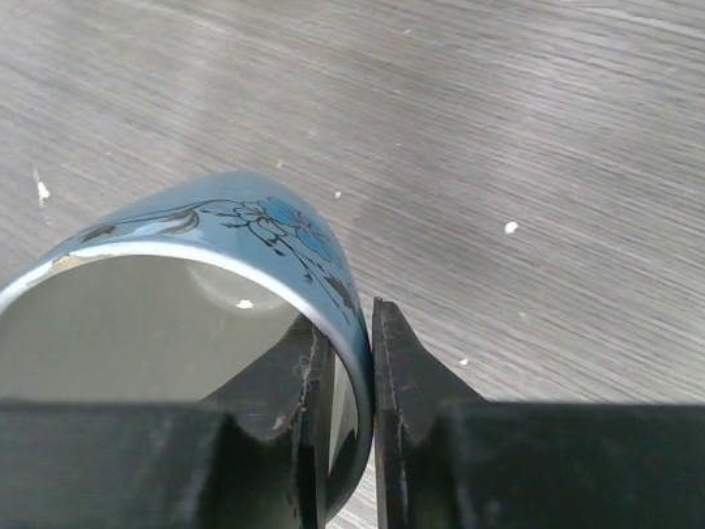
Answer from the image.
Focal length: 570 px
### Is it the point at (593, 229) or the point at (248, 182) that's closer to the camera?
Pretty sure it's the point at (248, 182).

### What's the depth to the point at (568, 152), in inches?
That's 8.8 inches.

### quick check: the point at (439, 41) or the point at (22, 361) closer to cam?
I'd say the point at (22, 361).

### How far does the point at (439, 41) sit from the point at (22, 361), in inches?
About 7.8 inches.

